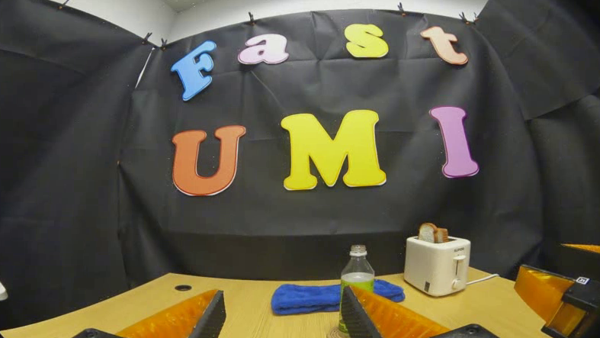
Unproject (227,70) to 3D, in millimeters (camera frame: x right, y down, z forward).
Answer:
(-317, -516, 993)

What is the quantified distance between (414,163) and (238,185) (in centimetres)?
60.6

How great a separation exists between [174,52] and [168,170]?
0.769 m

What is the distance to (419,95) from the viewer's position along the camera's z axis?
32.10 inches

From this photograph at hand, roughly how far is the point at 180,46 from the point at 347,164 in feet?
3.686

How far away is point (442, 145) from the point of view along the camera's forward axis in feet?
2.437

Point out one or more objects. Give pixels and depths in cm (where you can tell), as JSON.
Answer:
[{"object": "round coaster", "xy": [338, 337], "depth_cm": 34.2}, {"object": "blue towel", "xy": [311, 297], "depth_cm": 49.5}, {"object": "white toaster", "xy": [437, 265], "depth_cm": 46.8}, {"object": "water bottle", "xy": [357, 279]}]

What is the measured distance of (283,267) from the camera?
28.55 inches

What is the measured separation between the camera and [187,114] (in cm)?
95.9

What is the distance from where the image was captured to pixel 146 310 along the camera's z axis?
40.0 centimetres

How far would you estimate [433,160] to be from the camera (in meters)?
0.738

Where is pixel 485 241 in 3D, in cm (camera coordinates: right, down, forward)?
(67.9, 26.9, 65.3)

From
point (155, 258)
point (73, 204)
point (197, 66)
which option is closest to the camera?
point (73, 204)

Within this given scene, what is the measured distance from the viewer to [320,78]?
35.76 inches

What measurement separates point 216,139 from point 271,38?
62.4 centimetres

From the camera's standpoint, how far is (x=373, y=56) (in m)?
0.899

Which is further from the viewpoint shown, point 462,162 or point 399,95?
point 399,95
